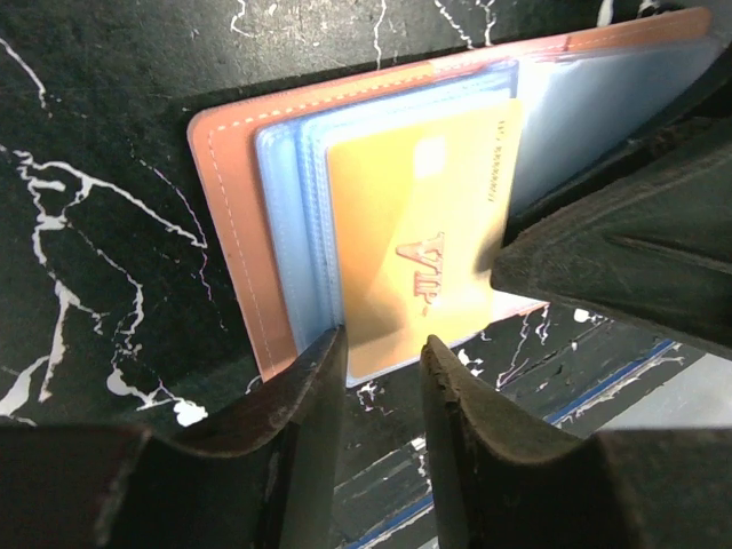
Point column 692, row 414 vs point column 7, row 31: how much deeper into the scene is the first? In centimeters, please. approx. 35.1 cm
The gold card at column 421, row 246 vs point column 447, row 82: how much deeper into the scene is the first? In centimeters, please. approx. 2.1 cm
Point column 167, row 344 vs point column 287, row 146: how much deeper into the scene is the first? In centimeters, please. approx. 2.7 cm
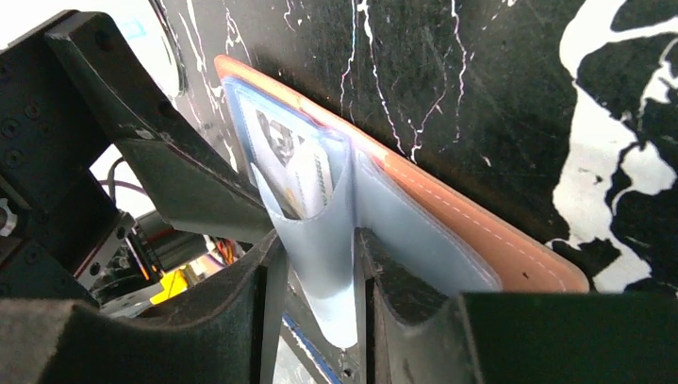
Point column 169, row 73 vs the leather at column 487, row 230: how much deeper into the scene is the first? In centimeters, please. approx. 18.3 cm
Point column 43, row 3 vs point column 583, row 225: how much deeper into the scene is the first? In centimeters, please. approx. 40.0 cm
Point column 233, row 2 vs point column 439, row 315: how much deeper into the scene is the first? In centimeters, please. approx. 11.9 cm
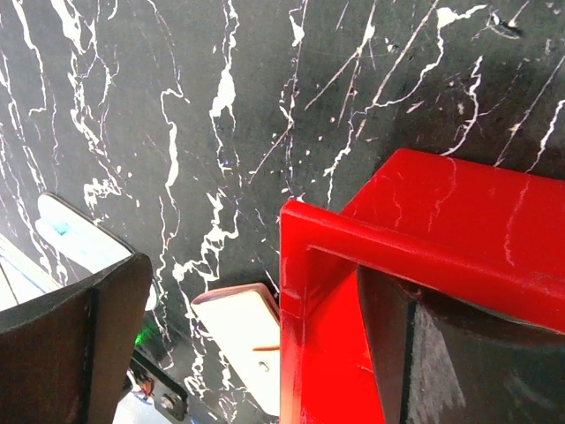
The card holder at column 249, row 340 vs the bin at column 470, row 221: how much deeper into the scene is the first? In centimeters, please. approx. 14.6 cm
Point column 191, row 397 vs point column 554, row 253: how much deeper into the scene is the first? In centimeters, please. approx. 32.9 cm
